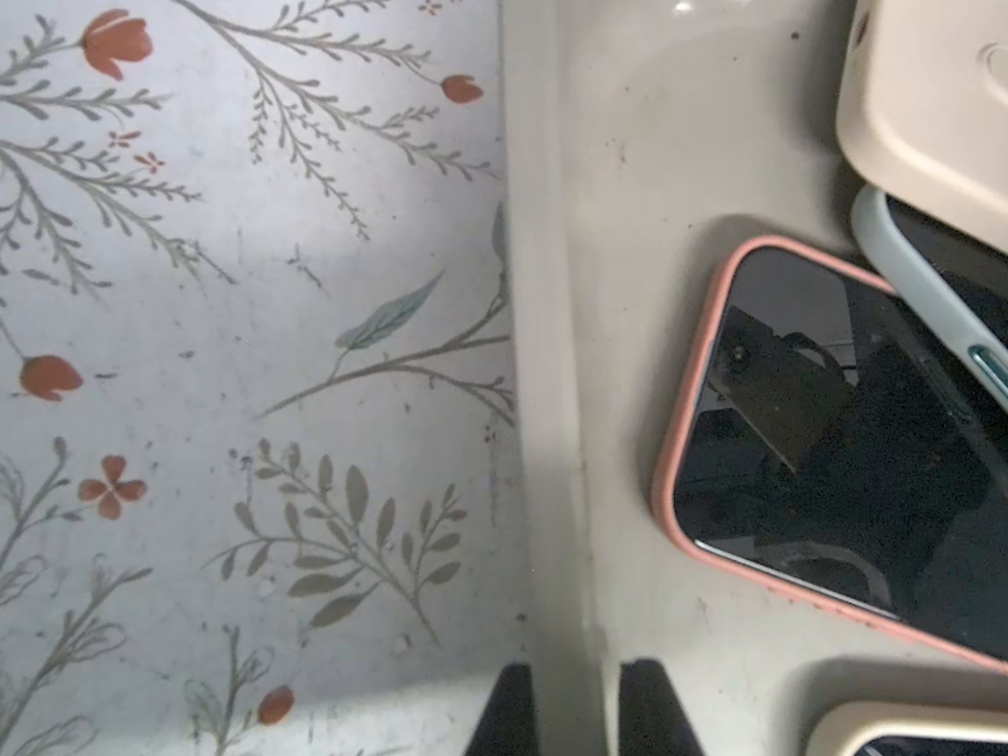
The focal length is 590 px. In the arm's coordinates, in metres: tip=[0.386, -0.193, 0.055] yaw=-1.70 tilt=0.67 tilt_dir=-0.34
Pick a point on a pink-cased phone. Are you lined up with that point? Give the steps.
Pink-cased phone: pixel (677, 435)
Where the gripper would land if lowered straight down: (574, 691)
Offset right in the image ≈ 0.028 m
Offset up in the image ≈ 0.040 m
Image right, in the arm's axes = (cos(yaw), sin(yaw)) = (cos(-1.70), sin(-1.70)) = (-0.129, -0.992)
Image up, in the arm's axes = (-sin(yaw), cos(yaw)) = (0.992, -0.129)
Move = offset right * image right + offset up * image up = 0.028 * (-0.129, -0.992) + 0.040 * (0.992, -0.129) = (0.036, -0.033) m
Target = tip + move = (0.386, -0.193) + (0.036, -0.033) = (0.422, -0.226) m
Length of the move = sqrt(0.036^2 + (-0.033)^2) = 0.049 m
Lined up (within 0.02 m)? 0.049 >= 0.02, so no
